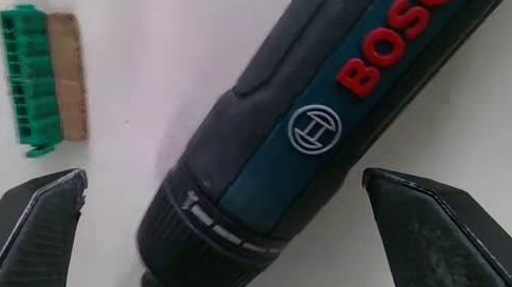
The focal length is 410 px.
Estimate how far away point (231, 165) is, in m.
0.099
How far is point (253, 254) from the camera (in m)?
0.105
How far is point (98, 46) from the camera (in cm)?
14.4
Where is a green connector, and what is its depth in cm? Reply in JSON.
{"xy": [22, 23], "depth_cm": 13.8}
